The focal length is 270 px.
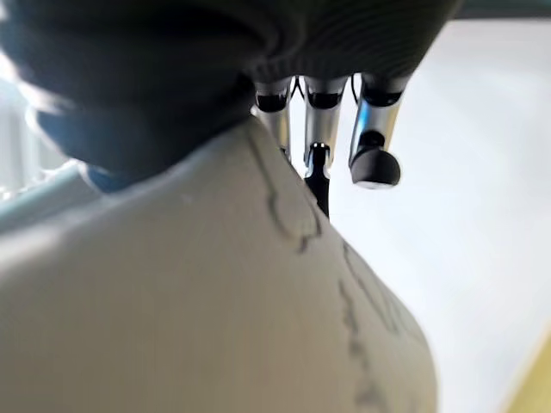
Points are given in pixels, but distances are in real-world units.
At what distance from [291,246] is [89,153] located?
0.044m

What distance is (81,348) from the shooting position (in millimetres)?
39

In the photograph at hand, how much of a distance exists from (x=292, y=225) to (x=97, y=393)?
0.045 m

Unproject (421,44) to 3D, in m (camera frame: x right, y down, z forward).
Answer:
(0.032, -0.036, 0.055)

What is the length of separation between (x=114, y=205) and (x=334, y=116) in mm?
94

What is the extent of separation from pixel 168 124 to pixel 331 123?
85mm

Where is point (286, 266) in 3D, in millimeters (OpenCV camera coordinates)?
(5, 11, 60)

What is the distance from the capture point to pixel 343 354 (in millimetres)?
70

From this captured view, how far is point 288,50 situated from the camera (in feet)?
0.164

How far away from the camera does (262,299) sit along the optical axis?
0.179 feet

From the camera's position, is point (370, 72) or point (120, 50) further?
point (370, 72)

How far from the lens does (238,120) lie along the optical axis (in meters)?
0.055

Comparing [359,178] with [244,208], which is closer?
[244,208]

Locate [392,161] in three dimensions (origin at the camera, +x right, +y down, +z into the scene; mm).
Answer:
(60, -27, 128)

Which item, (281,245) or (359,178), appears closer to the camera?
(281,245)

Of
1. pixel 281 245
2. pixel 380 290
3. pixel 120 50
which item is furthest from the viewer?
pixel 380 290

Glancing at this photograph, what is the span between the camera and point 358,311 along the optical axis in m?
0.080

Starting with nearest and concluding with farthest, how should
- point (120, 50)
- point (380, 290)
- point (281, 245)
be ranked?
1. point (120, 50)
2. point (281, 245)
3. point (380, 290)

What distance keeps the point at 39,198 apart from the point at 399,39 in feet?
0.233

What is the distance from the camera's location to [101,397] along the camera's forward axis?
0.038m

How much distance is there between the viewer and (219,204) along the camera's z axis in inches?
2.12

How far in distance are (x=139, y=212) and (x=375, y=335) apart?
100 millimetres

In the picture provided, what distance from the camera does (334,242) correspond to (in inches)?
2.99
